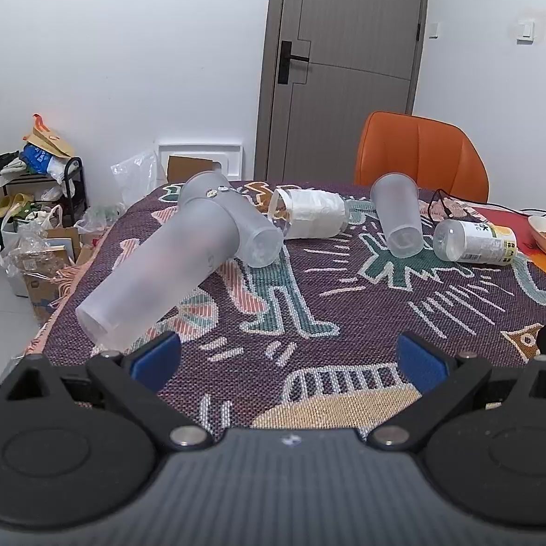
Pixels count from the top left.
Turned a quarter turn counterclockwise, would the paper-wrapped cup near (310,214) sit above the tall frosted cup near (164,271) in the picture?
yes

With pixel x increasing to the right, is the orange chair near (422,157)'s x-coordinate minus the image centre's x negative or positive?
positive

Sliding the tall frosted cup near (164,271) straight sideways out of the frame, which way is the shorter trip, right or left?
left

If the camera were centred on the paper-wrapped cup near (310,214) and should pan to centre the orange chair near (422,157), which pan direction would be an error, right or left?
left

If the only one of the paper-wrapped cup near (310,214) and the tall frosted cup near (164,271) left unmoved is the one nearest the lens, is the tall frosted cup near (164,271) left unmoved?
yes

If a photographer sorted just the orange chair near (422,157) and the paper-wrapped cup near (310,214) into near and far layers, would the paper-wrapped cup near (310,214) go in the foreground or the background?
the foreground

